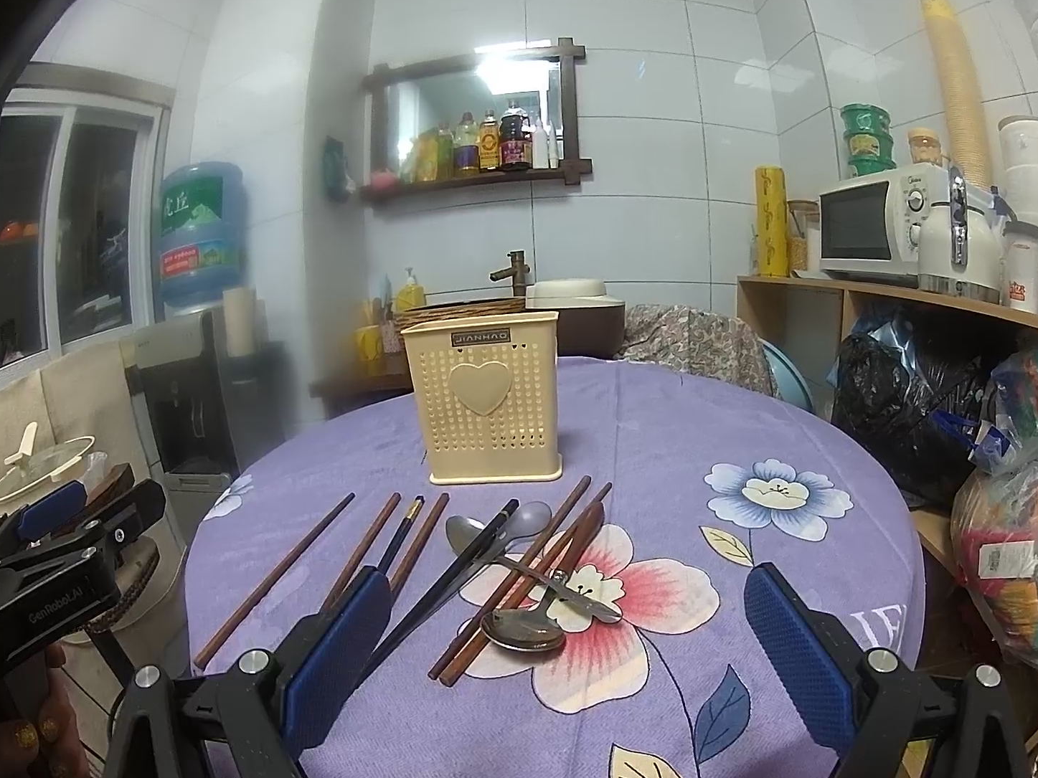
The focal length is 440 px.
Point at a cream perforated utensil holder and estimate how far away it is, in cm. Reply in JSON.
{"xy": [484, 376], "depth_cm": 38.5}
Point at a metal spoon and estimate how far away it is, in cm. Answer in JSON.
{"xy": [460, 528], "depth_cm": 32.5}
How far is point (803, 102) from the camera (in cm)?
94.6
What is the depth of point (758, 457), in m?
0.442
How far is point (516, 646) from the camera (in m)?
0.207
